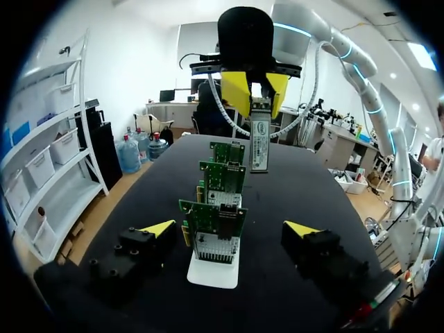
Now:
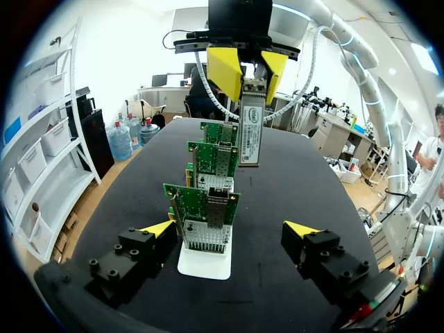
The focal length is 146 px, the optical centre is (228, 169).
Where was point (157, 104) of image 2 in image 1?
[165, 119]
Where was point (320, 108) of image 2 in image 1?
[325, 120]
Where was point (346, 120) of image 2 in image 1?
[351, 130]
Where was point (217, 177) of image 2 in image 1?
[226, 194]
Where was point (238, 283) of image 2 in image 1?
[245, 292]
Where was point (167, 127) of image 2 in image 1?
[176, 144]
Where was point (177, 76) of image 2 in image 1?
[184, 92]
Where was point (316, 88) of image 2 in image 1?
[321, 100]
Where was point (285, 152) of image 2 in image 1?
[291, 168]
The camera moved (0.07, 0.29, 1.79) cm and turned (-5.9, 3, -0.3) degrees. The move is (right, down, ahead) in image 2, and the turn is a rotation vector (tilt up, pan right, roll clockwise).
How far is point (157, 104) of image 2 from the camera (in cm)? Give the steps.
Same point in image 1: (165, 119)
Lens distortion: too large to triangulate
Depth: about 279.1 cm
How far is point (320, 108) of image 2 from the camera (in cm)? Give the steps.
Same point in image 1: (325, 120)
Lens distortion: too large to triangulate
Depth: about 170.4 cm
